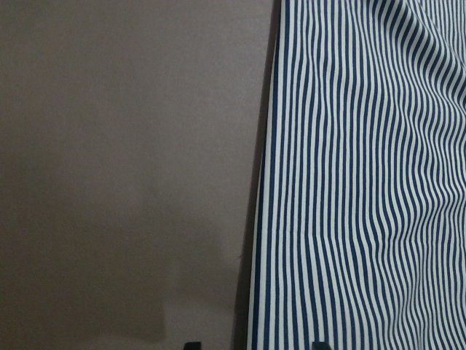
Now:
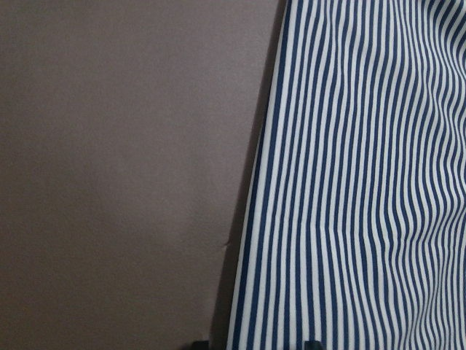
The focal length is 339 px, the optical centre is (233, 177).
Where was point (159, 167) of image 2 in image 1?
[180, 197]
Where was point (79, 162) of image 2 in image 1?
[116, 199]
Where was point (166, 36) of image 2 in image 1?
[177, 86]
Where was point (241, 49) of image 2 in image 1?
[239, 90]
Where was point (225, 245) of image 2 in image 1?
[239, 257]
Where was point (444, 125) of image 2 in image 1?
[416, 137]
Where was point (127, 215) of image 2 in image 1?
[157, 240]
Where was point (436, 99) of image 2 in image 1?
[407, 116]
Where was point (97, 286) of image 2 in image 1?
[138, 301]
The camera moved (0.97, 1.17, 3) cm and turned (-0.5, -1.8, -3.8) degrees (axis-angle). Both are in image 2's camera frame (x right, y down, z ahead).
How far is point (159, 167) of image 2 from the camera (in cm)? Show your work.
Match in image 1: (180, 197)
Lens distortion: small
With the camera's turn undone = (180, 197) rotated by (0.5, 1.8, 3.8) degrees = (190, 191)
Shift in x = 190 − 159 = 31 px
Pixels from centre = 190 − 233 = -43 px
Depth = (focal length × move right − pixels from centre × move ahead) ÷ shift = (339 × 0.97 − (-43) × 3) ÷ 31 = (328.83 − (-129)) ÷ 31 = 457.83 ÷ 31 = 14.8 cm
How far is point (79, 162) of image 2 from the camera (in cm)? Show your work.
Match in image 1: (116, 199)
Lens distortion: small
With the camera's turn undone = (116, 199) rotated by (0.5, 1.8, 3.8) degrees = (127, 188)
Shift in x = 127 − 79 = 48 px
Pixels from centre = 127 − 233 = -106 px
Depth = (focal length × move right − pixels from centre × move ahead) ÷ shift = (339 × 0.97 − (-106) × 3) ÷ 48 = (328.83 − (-318)) ÷ 48 = 646.83 ÷ 48 = 13.5 cm
